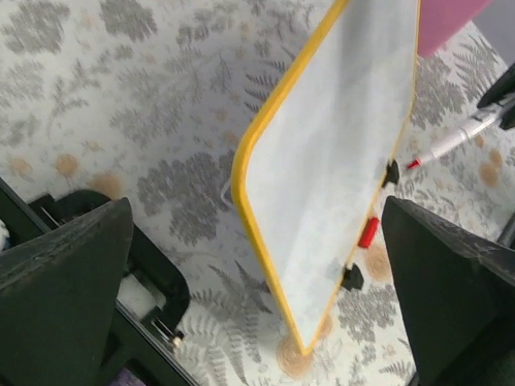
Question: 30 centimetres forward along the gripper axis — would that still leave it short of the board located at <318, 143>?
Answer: no

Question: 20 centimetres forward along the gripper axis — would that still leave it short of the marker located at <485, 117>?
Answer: no

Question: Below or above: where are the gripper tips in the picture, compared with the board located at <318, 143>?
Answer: below

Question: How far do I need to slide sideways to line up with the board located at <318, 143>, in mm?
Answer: right 38

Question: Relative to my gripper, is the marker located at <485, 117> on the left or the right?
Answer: right

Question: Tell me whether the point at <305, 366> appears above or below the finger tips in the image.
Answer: below

